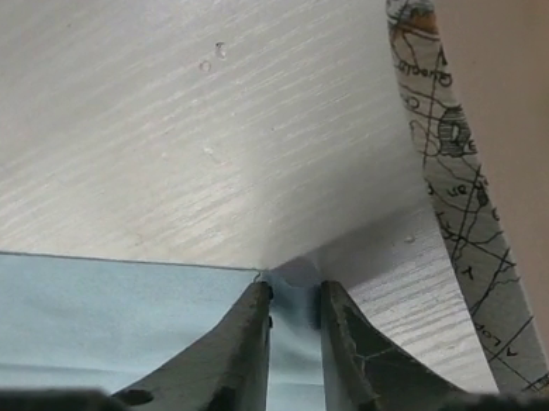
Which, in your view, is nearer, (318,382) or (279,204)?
(279,204)

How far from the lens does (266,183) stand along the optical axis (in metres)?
0.139

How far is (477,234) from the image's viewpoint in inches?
3.24

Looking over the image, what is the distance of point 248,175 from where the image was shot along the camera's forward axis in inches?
5.47

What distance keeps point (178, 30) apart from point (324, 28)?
0.109 feet

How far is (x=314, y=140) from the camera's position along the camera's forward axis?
0.436ft

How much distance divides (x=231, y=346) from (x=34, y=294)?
9.1 cm

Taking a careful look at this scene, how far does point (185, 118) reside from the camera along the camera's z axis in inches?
5.32

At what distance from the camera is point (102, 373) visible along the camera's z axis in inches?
6.71

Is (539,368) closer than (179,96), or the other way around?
(539,368)

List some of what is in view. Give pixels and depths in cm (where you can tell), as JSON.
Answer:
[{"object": "blue cloth", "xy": [65, 313], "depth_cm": 16.3}, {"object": "open patterned glasses case", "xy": [444, 172]}]

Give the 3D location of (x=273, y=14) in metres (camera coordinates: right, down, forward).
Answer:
(0.000, -0.042, 0.123)

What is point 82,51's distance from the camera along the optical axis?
0.132 m

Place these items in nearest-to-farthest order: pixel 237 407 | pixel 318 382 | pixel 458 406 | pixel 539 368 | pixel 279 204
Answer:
pixel 458 406, pixel 237 407, pixel 539 368, pixel 279 204, pixel 318 382

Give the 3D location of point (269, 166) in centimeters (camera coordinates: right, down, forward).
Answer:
(-0.1, -0.9, 13.7)

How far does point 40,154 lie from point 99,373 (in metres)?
0.071

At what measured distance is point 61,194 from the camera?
0.148 metres

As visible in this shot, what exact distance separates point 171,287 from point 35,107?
5.8cm
